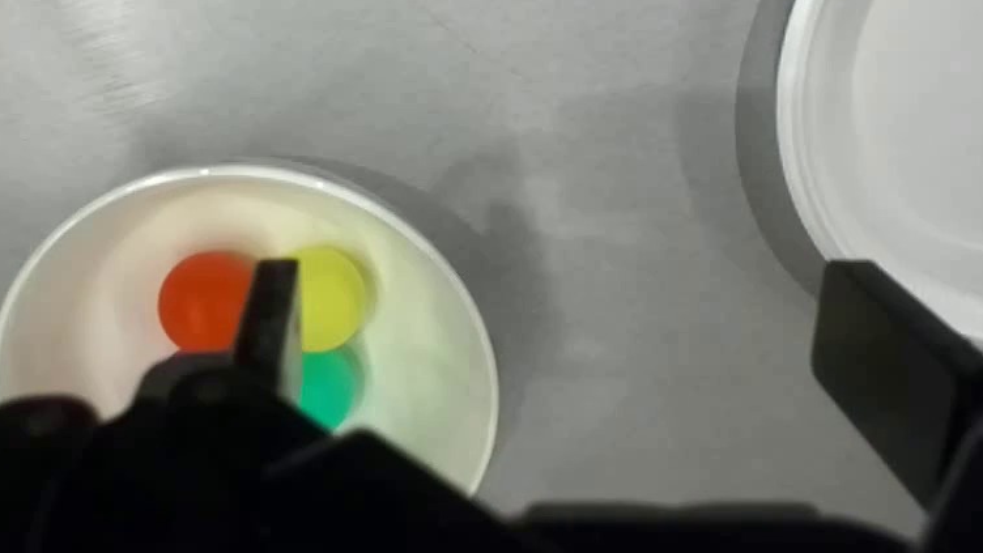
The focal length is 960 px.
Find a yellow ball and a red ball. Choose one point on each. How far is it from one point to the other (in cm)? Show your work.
Yellow ball: at (332, 279), depth ≈ 35.8 cm
Red ball: at (204, 288), depth ≈ 36.2 cm
Gap across the image ≈ 4.9 cm
Depth gap = 36.2 - 35.8 = 0.4 cm
Distance = √(gap across the image² + depth gap²) = √(4.9² + 0.4²) = 4.9 cm
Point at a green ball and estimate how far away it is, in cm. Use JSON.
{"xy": [327, 366], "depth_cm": 37.2}
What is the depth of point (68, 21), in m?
0.366
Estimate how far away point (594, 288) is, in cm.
39.9
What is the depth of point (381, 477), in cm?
9.2
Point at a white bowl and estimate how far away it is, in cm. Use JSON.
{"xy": [77, 334], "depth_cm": 36.5}
